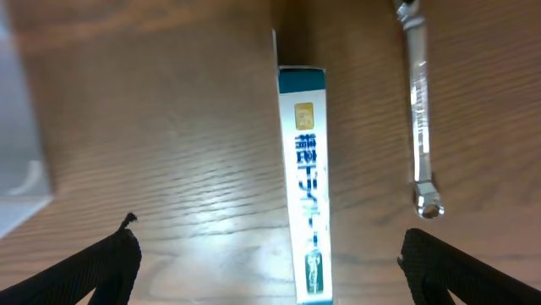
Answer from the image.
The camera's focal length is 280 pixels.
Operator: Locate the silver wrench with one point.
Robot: (420, 111)
